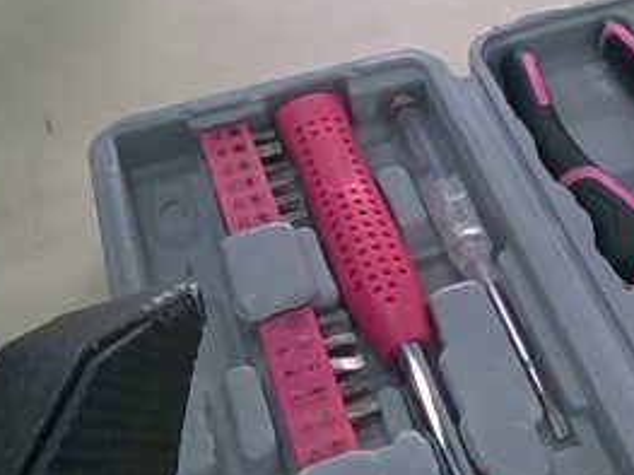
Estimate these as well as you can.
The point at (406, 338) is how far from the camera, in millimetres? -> The camera is 260 millimetres from the point at (406, 338).
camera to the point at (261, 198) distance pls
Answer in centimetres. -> Looks like 29.7 centimetres.
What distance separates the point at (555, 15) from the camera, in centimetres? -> Roughly 33.2 centimetres.
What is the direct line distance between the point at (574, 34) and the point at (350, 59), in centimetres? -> The distance is about 8.4 centimetres.
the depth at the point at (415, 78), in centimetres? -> It's roughly 32.2 centimetres from the lens.
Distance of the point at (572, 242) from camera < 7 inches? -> no
